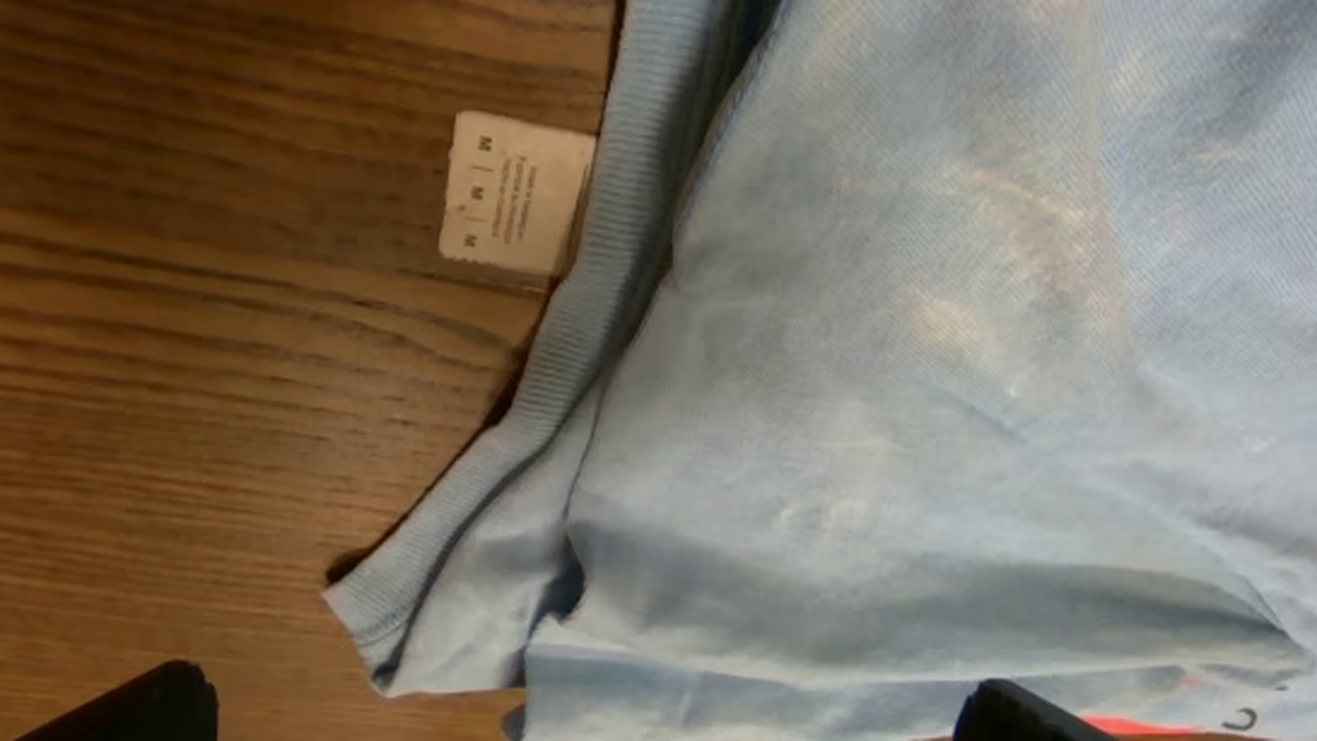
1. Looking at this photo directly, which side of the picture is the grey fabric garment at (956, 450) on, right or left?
Right.
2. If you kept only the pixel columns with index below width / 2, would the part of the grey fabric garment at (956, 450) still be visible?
No.
